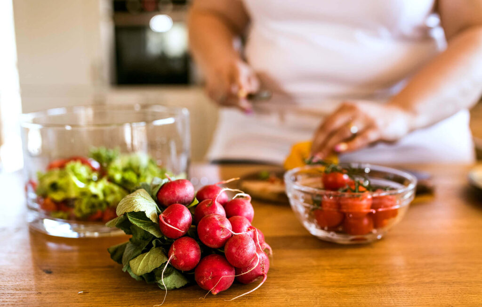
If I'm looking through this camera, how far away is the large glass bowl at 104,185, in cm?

78.1 centimeters

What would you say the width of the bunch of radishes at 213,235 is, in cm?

13.3 centimeters

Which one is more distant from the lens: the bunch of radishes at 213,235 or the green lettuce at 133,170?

the green lettuce

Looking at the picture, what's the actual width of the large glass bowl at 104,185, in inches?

8.6 inches

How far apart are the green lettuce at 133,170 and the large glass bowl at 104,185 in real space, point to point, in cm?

4.7 centimeters

